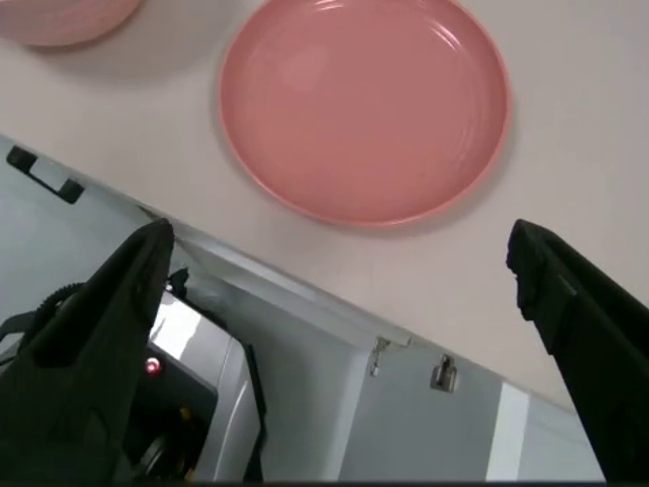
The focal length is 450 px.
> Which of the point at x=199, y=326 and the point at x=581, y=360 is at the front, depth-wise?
point at x=581, y=360
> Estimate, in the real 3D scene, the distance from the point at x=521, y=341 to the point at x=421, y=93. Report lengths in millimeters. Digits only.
161
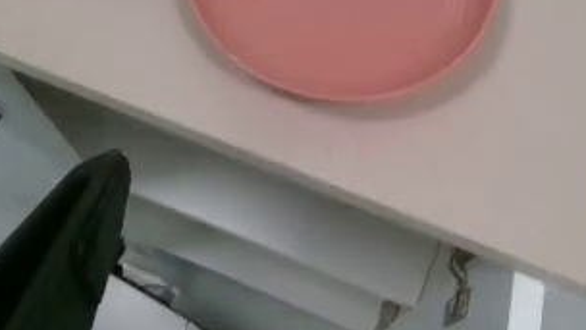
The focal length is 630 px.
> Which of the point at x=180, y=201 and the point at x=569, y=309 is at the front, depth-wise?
point at x=180, y=201
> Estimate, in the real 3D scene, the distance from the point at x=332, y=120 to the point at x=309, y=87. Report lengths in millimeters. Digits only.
21
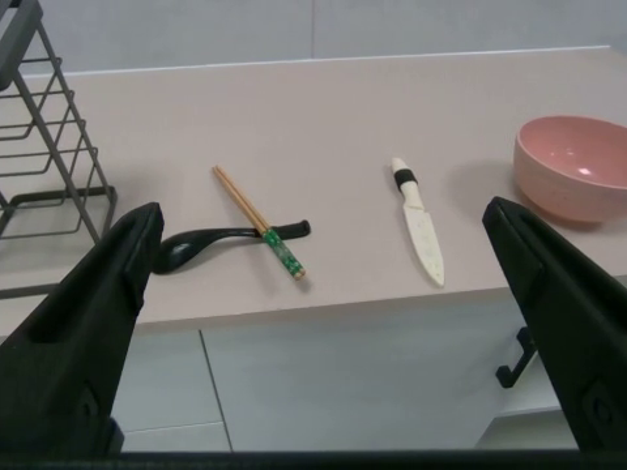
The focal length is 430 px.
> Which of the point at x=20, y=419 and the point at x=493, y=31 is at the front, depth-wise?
point at x=20, y=419
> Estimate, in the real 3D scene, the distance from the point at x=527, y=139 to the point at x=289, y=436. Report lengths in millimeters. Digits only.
486
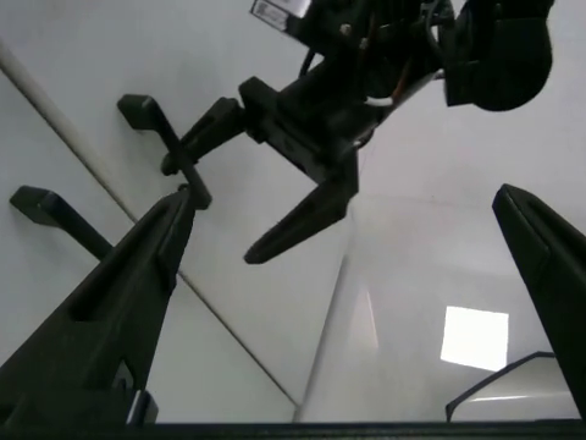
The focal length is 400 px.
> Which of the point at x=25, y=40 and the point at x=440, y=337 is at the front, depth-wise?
point at x=25, y=40
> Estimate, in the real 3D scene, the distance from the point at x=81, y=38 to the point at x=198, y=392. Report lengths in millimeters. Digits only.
327
